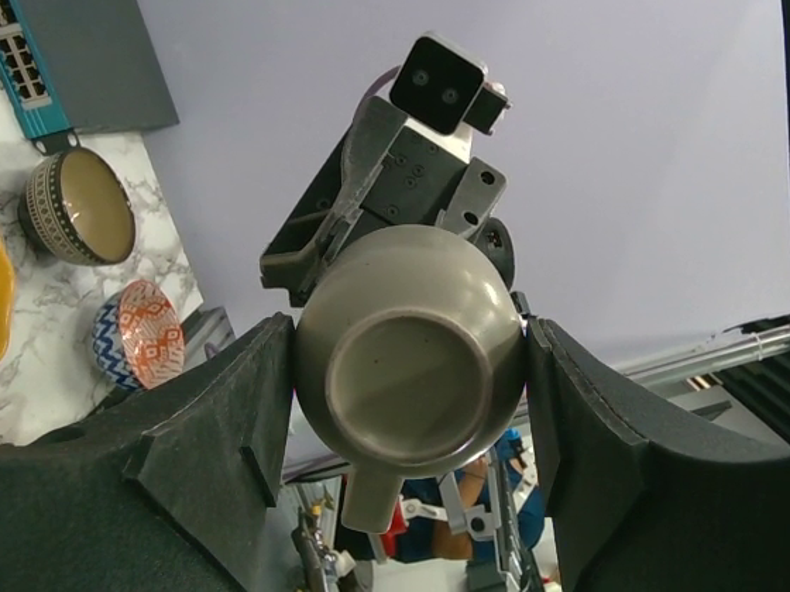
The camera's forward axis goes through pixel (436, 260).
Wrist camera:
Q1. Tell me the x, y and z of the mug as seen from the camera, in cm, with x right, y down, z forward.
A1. -0.6, 2.5, 13.1

